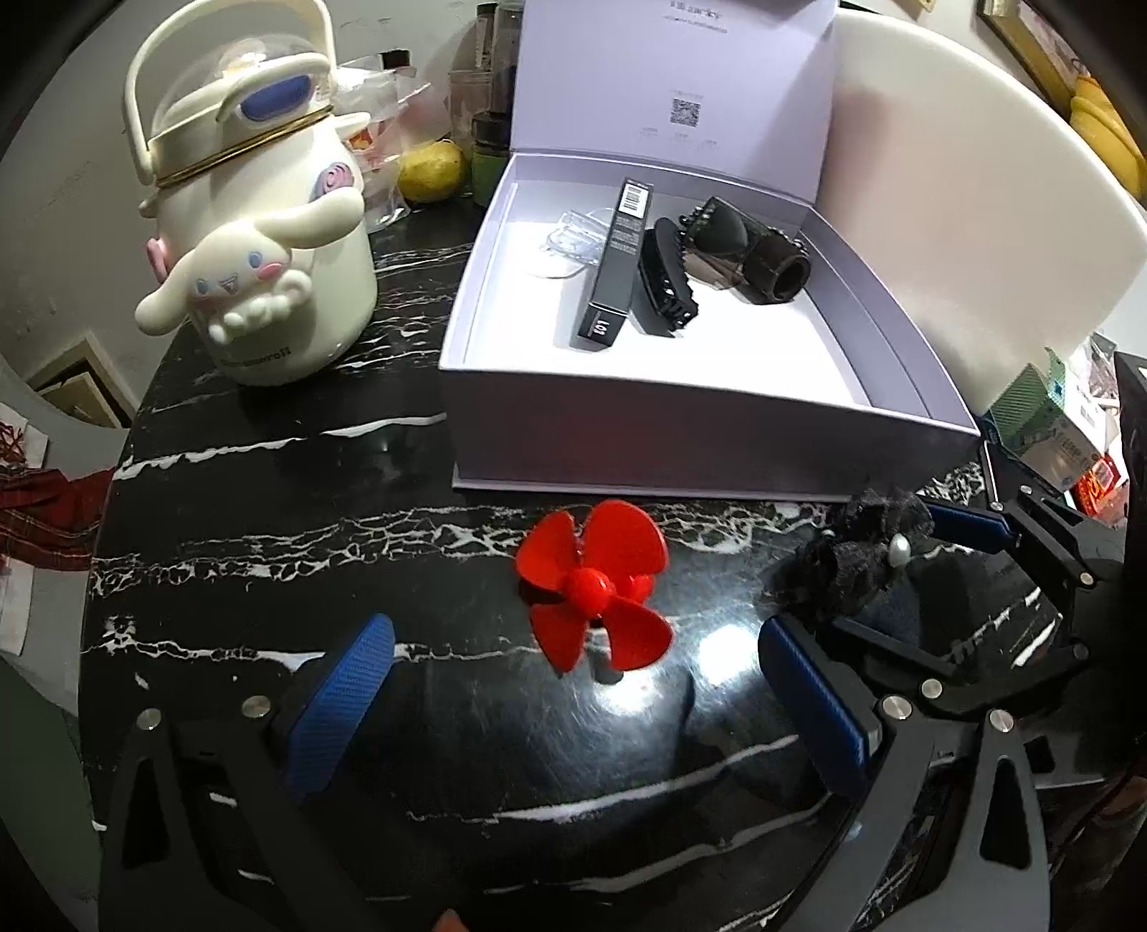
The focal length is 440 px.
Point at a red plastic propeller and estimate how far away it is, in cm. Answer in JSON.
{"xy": [603, 577], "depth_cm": 11.8}
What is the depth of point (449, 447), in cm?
17.1
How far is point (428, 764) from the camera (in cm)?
11.0
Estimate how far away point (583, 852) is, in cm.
9.9
